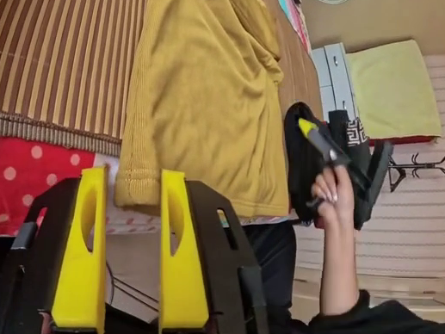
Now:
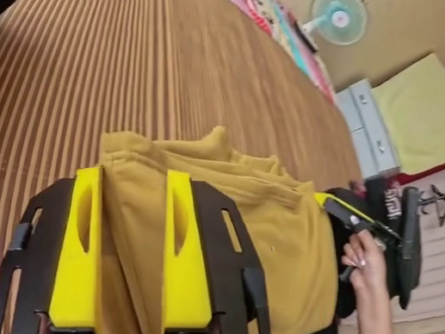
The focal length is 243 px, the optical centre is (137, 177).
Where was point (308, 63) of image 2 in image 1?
[290, 9]
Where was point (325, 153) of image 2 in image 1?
[296, 84]
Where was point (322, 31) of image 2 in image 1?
out of view
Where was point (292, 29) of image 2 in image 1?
out of view
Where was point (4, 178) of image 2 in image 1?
out of view
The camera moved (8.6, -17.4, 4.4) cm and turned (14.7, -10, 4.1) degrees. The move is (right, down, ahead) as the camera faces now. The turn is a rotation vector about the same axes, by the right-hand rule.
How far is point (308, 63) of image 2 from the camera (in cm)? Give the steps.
Match in image 1: (290, 9)
Lens distortion: too large to triangulate
Depth by eye ≈ 142.3 cm
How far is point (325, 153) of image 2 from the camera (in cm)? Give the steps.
Match in image 1: (296, 84)
Lens distortion: too large to triangulate
Depth by eye ≈ 97.3 cm
